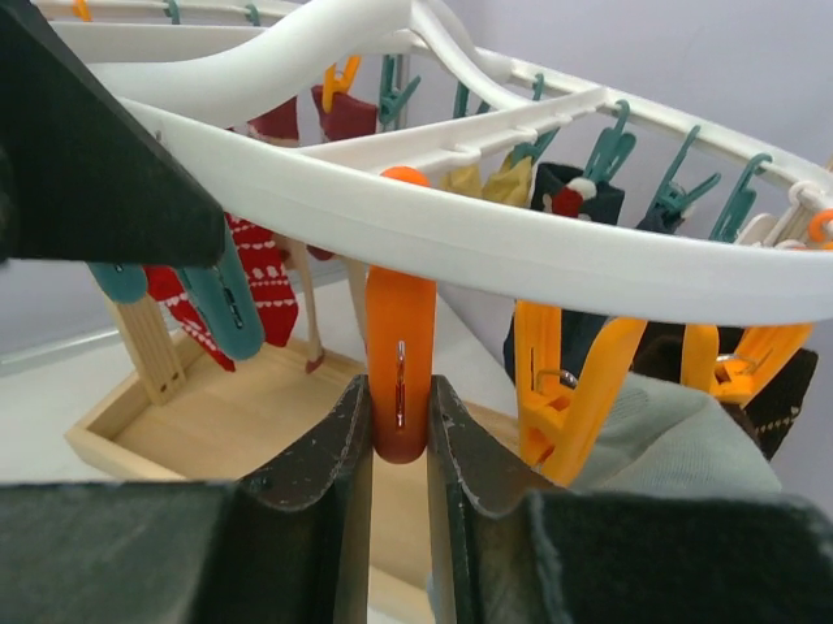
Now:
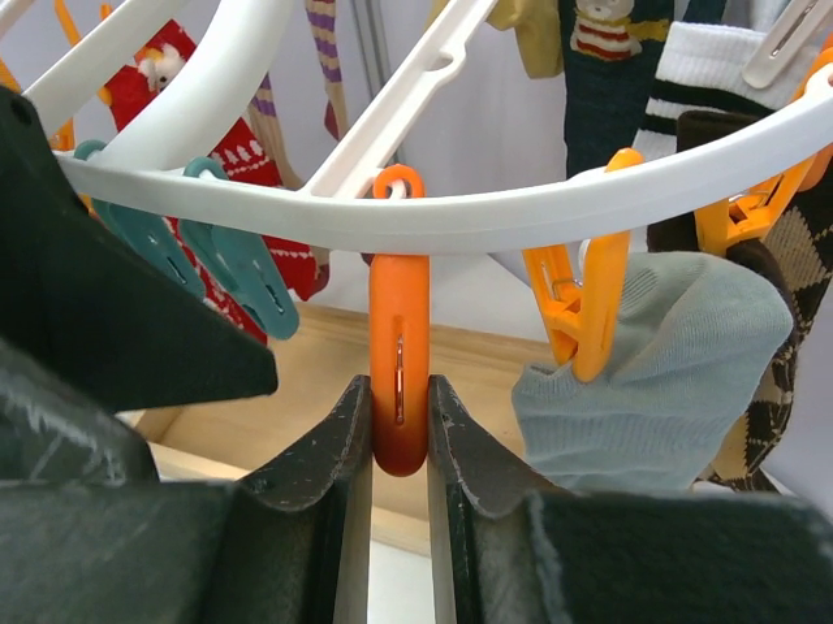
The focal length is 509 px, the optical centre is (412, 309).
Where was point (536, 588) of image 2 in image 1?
on the gripper
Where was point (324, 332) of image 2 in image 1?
[297, 362]
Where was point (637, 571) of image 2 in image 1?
on the gripper
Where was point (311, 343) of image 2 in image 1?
[282, 371]
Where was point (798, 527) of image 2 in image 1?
on the gripper
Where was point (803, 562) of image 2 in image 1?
on the gripper
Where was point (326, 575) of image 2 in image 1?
on the gripper
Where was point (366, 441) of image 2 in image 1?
on the gripper
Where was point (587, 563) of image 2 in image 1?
on the gripper
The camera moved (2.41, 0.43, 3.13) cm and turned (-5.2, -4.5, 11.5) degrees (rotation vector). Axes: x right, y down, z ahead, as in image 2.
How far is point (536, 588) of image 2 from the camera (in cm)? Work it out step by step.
In image 1: it moves with the camera, so can't triangulate
Depth ~ 3.6 cm
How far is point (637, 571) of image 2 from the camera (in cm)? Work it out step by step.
In image 1: it moves with the camera, so can't triangulate
Depth ~ 3.0 cm
